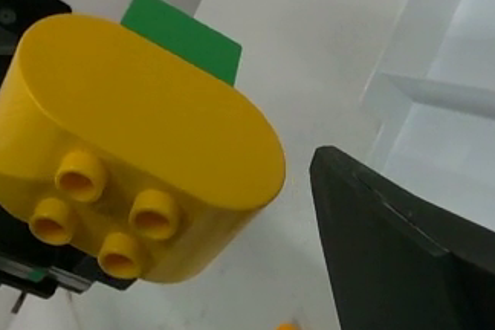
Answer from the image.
**Question:** Turning the photo upside down by spinning it 180 degrees, on which side would the green brick @ x=150, y=17 appear, left or right?
**Answer:** right

**Question:** Would it be accurate to say the green brick @ x=150, y=17 is farther from the camera than the yellow studded plastic brick @ x=133, y=159?
**Answer:** yes

**Question:** If depth is the z coordinate along the optical axis, pointing away from the lens, is the depth of the green brick @ x=150, y=17 higher than that of the yellow studded plastic brick @ x=133, y=159?
**Answer:** yes

